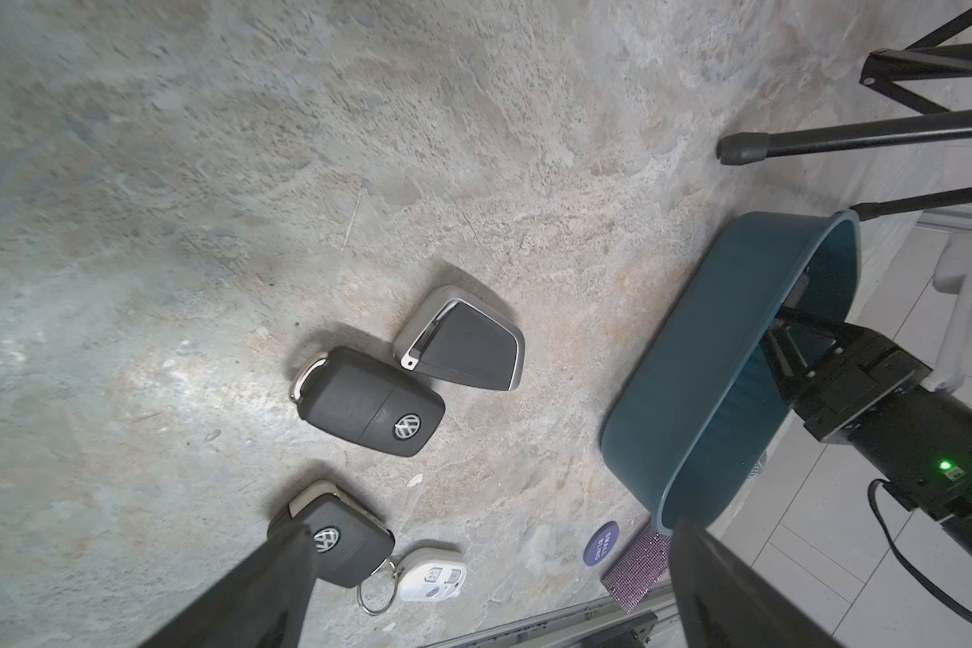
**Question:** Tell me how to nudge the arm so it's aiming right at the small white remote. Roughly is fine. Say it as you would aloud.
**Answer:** Thirty-eight millimetres to the left; one hundred forty millimetres down

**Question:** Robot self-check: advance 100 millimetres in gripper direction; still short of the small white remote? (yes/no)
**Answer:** No

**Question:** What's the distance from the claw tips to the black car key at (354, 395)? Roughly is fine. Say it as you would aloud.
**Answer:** Eighty-five millimetres

